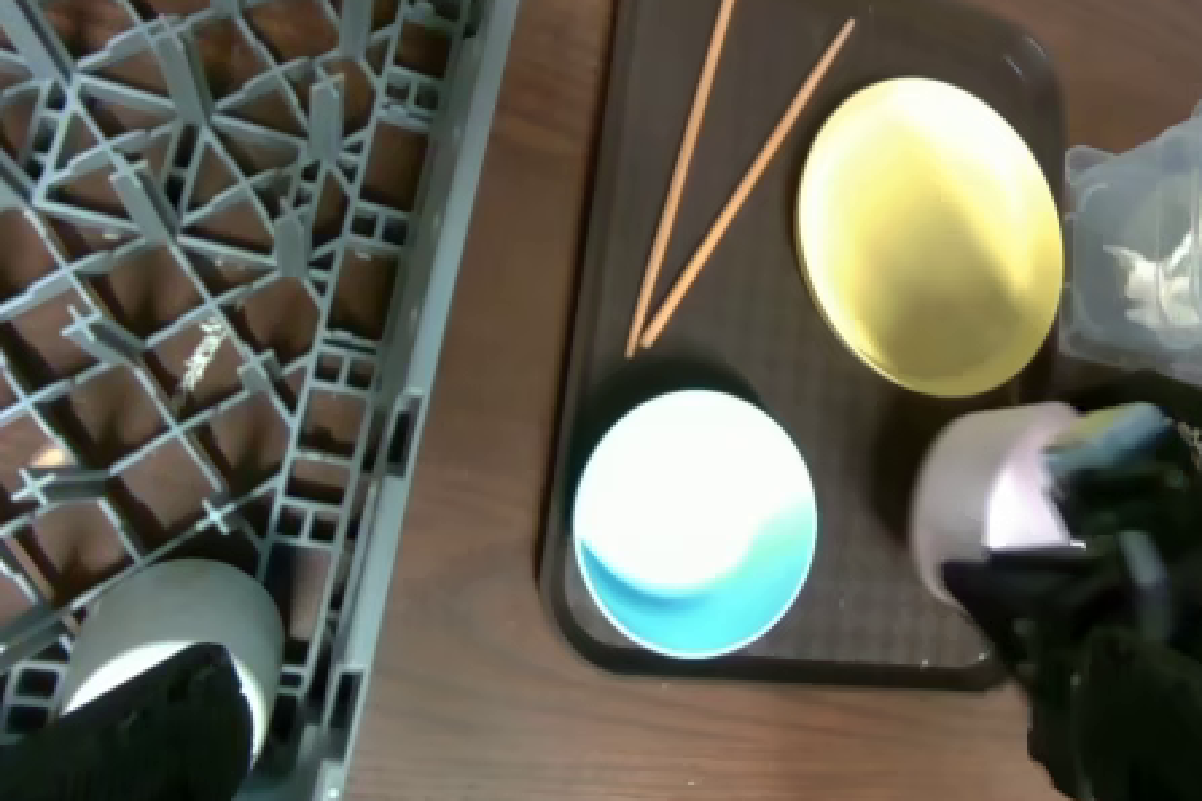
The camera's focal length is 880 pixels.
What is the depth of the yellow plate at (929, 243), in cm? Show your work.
Real span ≈ 18.5 cm
Edges: (929, 81), (929, 393)
Apparent span = 393 - 81 = 312 px
Distance from the camera = focal length × real span / apparent span = 880 × 18.5 / 312 = 52.2 cm
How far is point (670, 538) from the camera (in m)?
0.439
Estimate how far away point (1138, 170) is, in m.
0.527
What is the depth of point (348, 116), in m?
0.404
